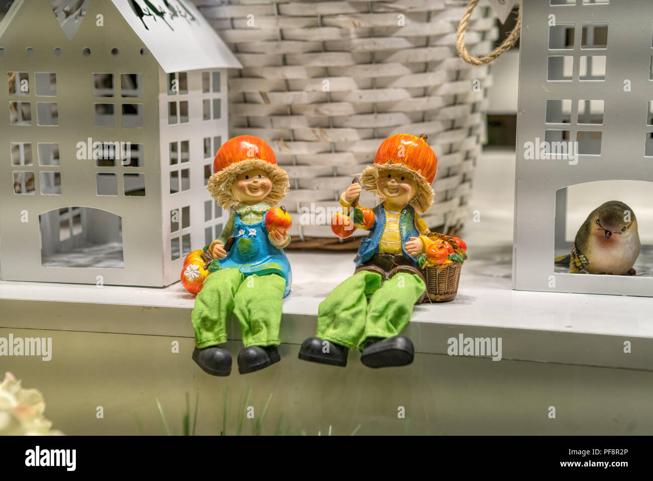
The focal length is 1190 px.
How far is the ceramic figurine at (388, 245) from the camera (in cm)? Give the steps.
Edges: (402, 133), (364, 365)
Real span: about 17.2 cm
Apparent span = sqrt((402 - 364)^2 + (365 - 133)^2) = 235 px
Depth = focal length * real span / apparent span = 1190 * 17.2 / 235 = 87.1 cm
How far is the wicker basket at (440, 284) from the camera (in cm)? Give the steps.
Edges: (442, 265), (442, 302)
Real span: about 2.8 cm
Apparent span = 302 - 265 = 37 px
Depth = focal length * real span / apparent span = 1190 * 2.8 / 37 = 90.1 cm
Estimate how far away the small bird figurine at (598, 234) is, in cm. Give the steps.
Edges: (554, 259), (637, 259)
Real span: about 6.4 cm
Apparent span = 637 - 554 = 83 px
Depth = focal length * real span / apparent span = 1190 * 6.4 / 83 = 91.8 cm
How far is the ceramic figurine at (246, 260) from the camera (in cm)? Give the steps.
Edges: (253, 136), (224, 377)
Real span: about 18.1 cm
Apparent span = sqrt((253 - 224)^2 + (377 - 136)^2) = 243 px
Depth = focal length * real span / apparent span = 1190 * 18.1 / 243 = 88.6 cm
